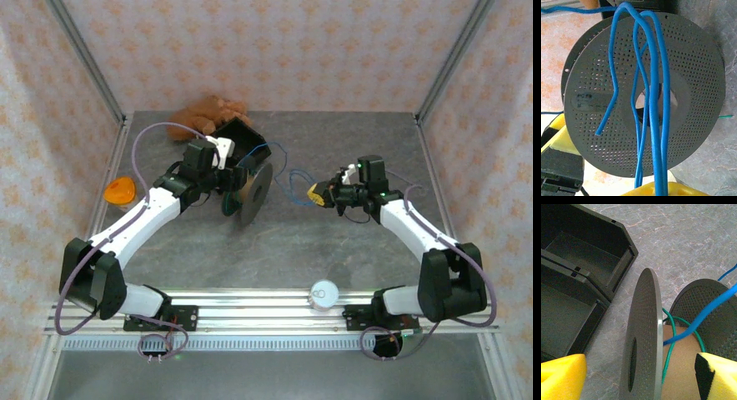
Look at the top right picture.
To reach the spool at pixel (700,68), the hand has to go right.
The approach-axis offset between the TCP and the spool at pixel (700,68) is 17 centimeters.
